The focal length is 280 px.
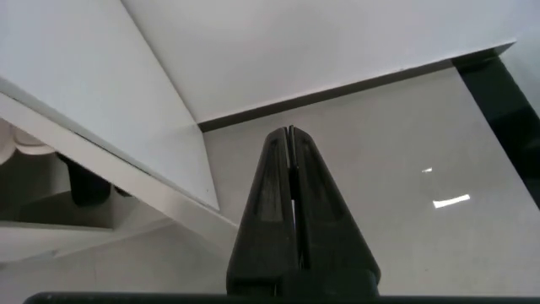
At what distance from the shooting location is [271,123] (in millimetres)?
979

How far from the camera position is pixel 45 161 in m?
0.56

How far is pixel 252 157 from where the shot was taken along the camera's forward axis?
0.96 meters

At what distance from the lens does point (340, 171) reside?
3.075 feet

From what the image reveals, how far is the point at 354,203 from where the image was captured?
90.6 cm

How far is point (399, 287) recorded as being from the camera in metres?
0.84

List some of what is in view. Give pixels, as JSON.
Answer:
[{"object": "pale floor", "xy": [405, 143]}]

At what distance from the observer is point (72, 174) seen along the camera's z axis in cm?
52.4
